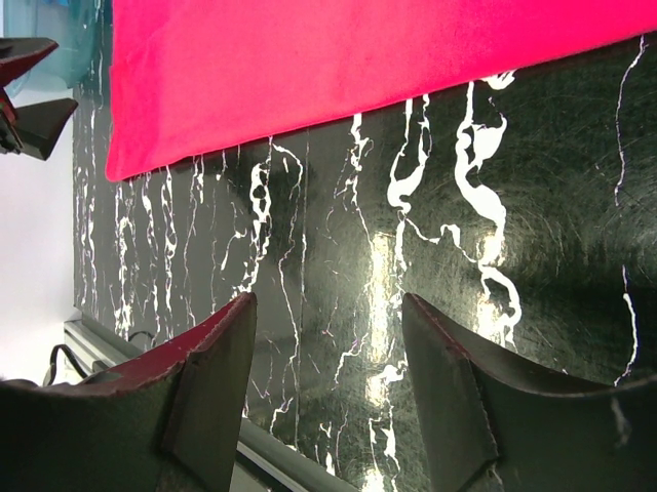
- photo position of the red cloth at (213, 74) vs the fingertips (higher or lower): Higher
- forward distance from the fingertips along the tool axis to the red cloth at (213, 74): 24.7 centimeters
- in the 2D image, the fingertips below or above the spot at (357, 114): Below
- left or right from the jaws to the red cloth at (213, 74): Left
